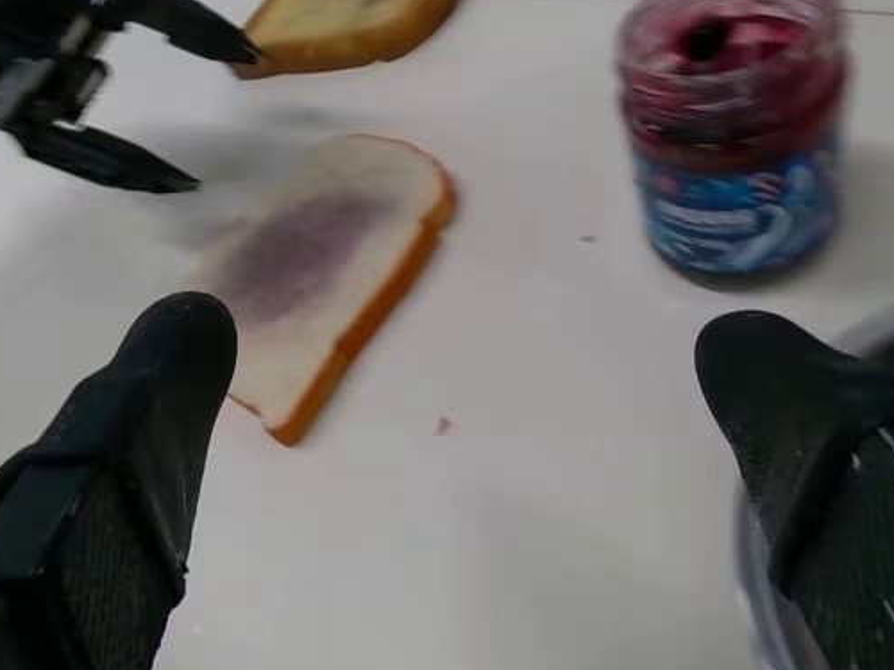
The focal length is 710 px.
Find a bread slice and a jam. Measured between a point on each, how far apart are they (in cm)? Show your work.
Bread slice: at (319, 261), depth ~ 29.5 cm
Jam: at (732, 52), depth ~ 18.6 cm
Difference across the image ~ 13.2 cm
Depth difference = 29.5 - 18.6 = 10.9 cm
Straight-line distance = sqrt(difference across the image**2 + depth difference**2) = sqrt(13.2**2 + 10.9**2) = 17.1 cm
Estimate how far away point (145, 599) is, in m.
0.071
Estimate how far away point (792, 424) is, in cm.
7.8
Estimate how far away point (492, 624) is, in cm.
19.0
